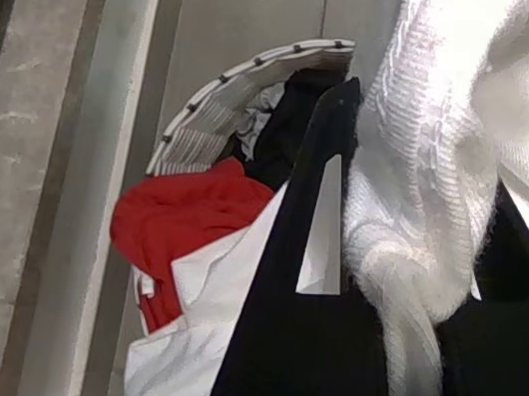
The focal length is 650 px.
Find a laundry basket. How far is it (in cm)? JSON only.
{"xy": [231, 98], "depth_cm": 65.4}
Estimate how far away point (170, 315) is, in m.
0.57
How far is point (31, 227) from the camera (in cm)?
68.8
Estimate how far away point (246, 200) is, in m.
0.57
